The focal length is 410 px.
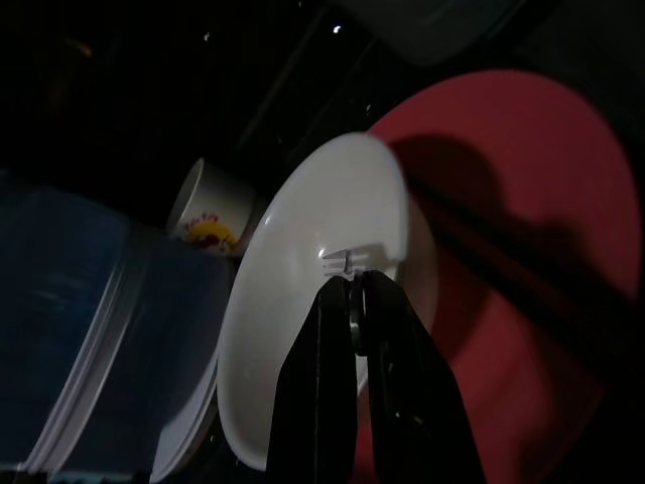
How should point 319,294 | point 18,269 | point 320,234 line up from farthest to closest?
point 18,269 > point 320,234 > point 319,294

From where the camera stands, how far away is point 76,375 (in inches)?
11.19

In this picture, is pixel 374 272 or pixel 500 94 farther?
pixel 500 94

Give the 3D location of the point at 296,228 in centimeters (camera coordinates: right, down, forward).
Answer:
(-1.7, -0.7, 23.6)

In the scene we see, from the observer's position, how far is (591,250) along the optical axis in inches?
5.25

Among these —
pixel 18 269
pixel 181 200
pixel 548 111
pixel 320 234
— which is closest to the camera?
pixel 548 111

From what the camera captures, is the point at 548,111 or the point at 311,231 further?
the point at 311,231

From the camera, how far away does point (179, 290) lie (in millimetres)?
354

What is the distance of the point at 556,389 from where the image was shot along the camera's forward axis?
0.405 ft

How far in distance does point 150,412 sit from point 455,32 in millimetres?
354

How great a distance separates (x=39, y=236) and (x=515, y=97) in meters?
0.337

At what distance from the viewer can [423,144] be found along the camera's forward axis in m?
0.224

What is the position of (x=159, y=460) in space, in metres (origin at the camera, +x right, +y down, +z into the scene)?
(-0.137, 0.180, 0.335)

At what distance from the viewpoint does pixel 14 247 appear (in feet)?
0.979

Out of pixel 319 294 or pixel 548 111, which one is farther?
pixel 548 111

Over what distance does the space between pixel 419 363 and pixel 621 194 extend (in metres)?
0.104

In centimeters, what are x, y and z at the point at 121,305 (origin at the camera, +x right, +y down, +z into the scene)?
(-15.3, 4.8, 30.6)

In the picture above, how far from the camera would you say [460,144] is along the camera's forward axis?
0.657 feet

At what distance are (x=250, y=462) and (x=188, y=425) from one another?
0.179m

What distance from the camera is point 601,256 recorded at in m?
0.130

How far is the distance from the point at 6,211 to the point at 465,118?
327 millimetres

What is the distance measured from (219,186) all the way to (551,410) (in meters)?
0.310

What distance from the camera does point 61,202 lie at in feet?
1.137
